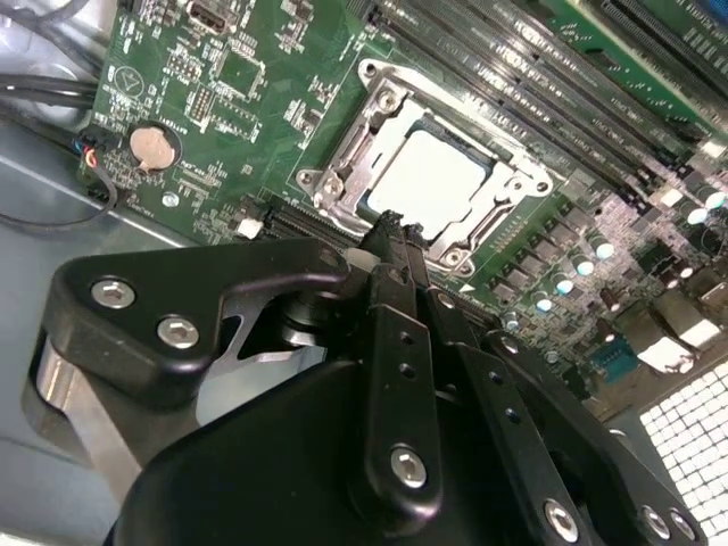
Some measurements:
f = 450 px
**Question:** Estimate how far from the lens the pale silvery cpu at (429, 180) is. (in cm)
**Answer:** 20.0 cm.

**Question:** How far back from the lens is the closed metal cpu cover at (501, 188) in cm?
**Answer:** 20.5 cm.

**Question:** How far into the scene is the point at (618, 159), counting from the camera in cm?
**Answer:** 19.5 cm.

